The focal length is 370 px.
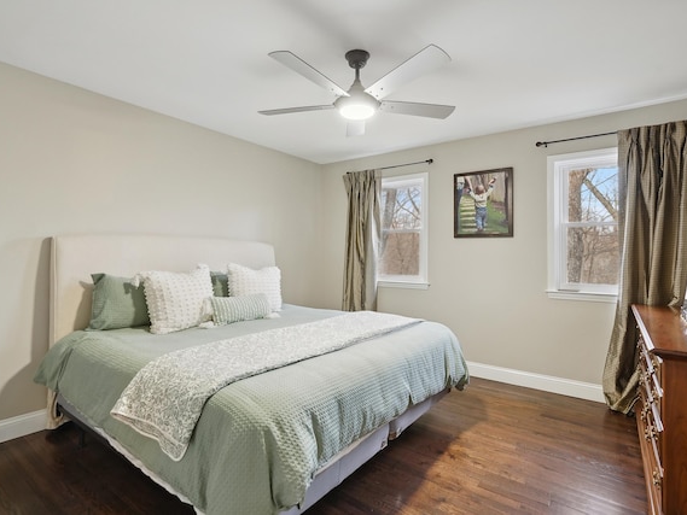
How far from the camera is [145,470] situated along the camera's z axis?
1.72 meters

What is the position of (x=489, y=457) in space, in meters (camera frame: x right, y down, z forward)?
(0.90, 1.24, 2.24)

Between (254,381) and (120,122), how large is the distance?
2.59 m

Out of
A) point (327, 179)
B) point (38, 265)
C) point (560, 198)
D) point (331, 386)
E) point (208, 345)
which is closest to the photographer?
point (331, 386)

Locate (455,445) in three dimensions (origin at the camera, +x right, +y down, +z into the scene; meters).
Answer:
(0.74, 1.24, 2.39)

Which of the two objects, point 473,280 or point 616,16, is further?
point 473,280

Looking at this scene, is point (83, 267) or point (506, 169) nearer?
point (83, 267)

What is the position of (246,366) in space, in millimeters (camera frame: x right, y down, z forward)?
(-457, 516, 1756)

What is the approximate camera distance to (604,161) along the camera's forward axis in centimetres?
311

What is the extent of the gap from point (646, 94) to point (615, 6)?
51.7 inches

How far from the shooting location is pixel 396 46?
2144mm

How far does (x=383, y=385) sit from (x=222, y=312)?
146cm

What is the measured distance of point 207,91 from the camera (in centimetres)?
282

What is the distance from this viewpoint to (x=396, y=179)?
14.1ft

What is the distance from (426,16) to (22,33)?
2282 mm

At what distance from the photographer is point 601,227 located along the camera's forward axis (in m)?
3.16

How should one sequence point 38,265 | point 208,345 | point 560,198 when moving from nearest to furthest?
point 208,345 → point 38,265 → point 560,198

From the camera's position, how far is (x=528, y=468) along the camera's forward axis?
6.97 feet

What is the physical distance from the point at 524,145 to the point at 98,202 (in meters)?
3.71

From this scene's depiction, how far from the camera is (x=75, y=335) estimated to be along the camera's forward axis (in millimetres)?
2491

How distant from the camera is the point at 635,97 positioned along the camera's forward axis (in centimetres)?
273

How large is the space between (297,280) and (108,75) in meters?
2.79

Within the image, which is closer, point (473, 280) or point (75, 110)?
point (75, 110)
